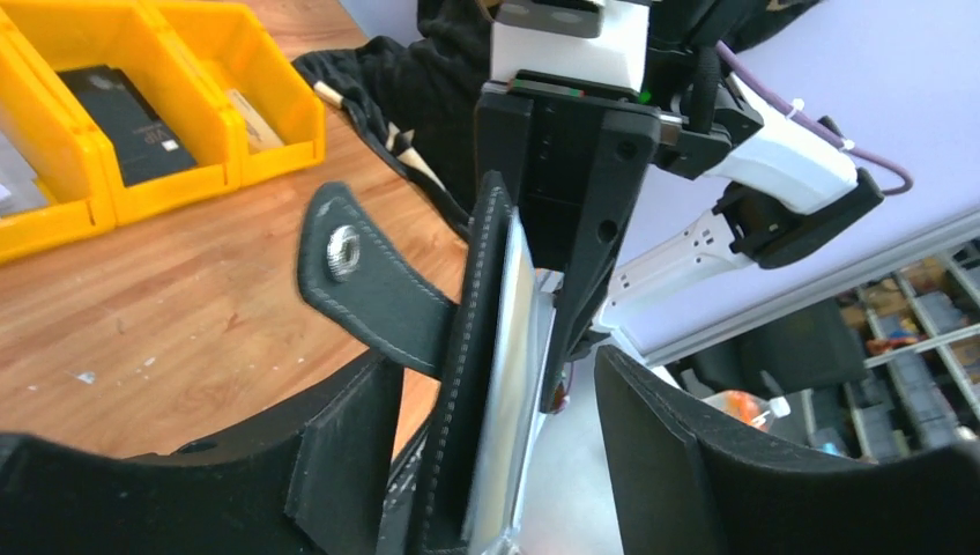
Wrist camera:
Relative to the gripper, how far over to the left or right is the card holder at x=469, y=347?
left by 5 mm

i need the depth for the card holder at x=469, y=347
around 107 mm

